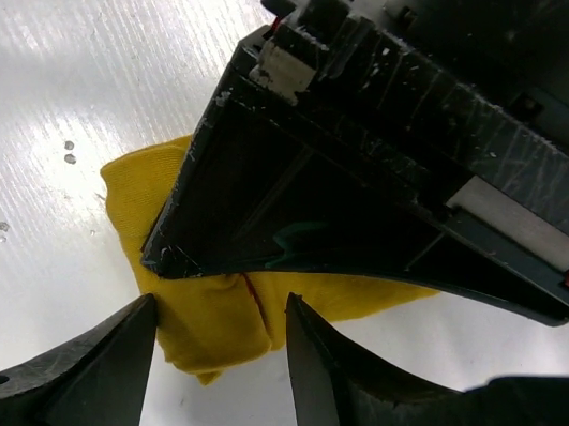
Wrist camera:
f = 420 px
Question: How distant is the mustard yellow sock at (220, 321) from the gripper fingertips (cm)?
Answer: 0.7

